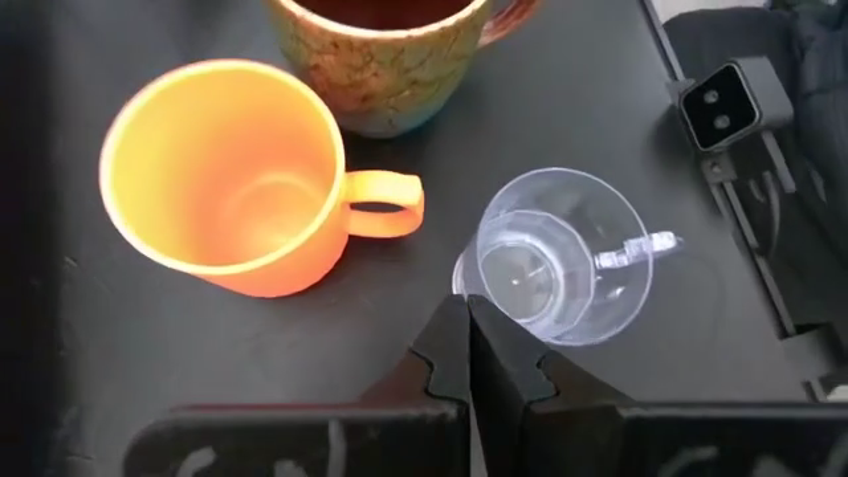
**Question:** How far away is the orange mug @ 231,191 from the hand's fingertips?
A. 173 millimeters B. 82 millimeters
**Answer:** A. 173 millimeters

